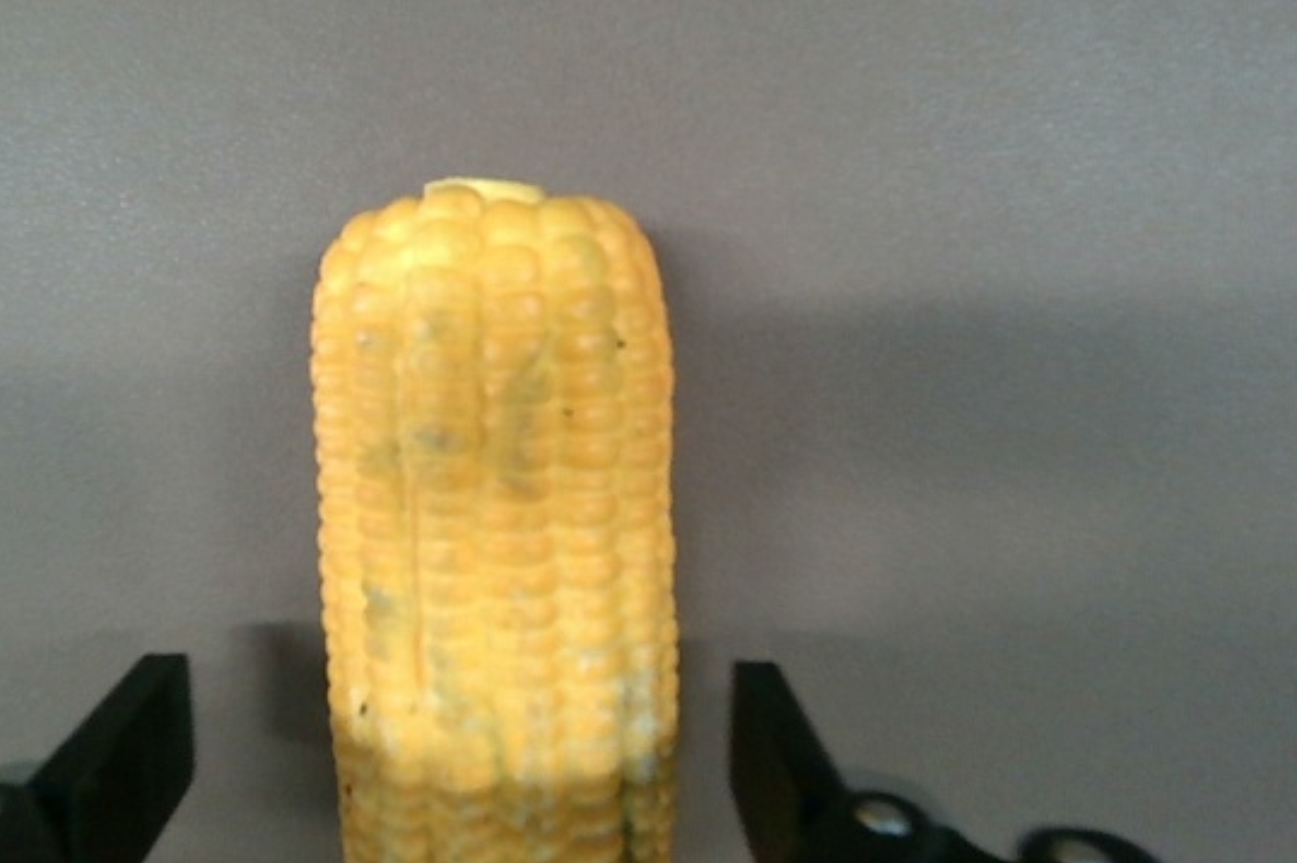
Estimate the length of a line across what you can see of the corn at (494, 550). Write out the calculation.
Actual span ≈ 4.7 cm
Opposite edges: (322, 553), (674, 547)
Span in pixels = sqrt((674 - 322)^2 + (553 - 547)^2) = 352 px
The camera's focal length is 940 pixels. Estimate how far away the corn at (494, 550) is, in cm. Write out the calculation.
Depth = focal length * actual span / span in pixels = 940 * 4.7 / 352 = 12.6 cm
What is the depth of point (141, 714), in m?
0.13
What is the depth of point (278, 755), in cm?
16.2
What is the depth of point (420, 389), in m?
0.11
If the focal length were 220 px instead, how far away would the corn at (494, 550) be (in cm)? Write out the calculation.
Depth = focal length * actual span / span in pixels = 220 * 4.7 / 352 = 2.9 cm
